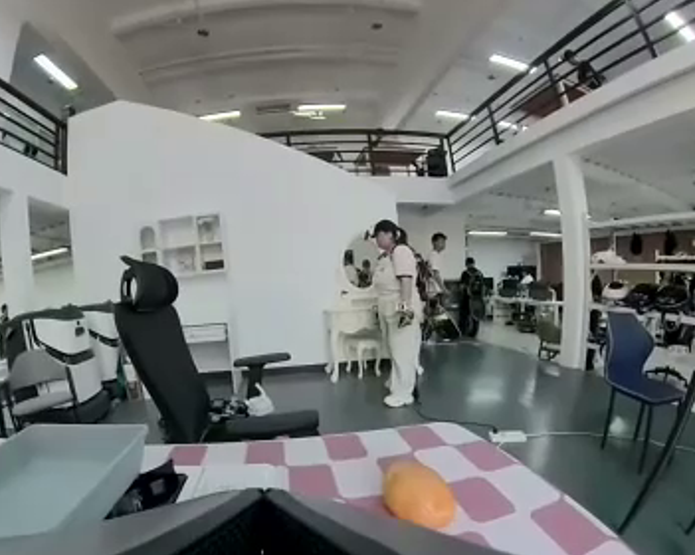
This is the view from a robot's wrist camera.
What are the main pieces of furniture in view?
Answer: A covered table, a black office chair, a blue chair, a white vanity table with a stool, and a wall shelf.
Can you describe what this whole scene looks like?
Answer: This is a large indoor space with white walls, a dark shiny floor and raised levels with black railings. A table with a checkered cloth is in the foreground, and a black office chair stands just behind it. Farther back, a person in a cap and light clothing stands by a white vanity table, with other people and work areas beyond.
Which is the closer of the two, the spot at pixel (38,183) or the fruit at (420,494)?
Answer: the fruit at (420,494)
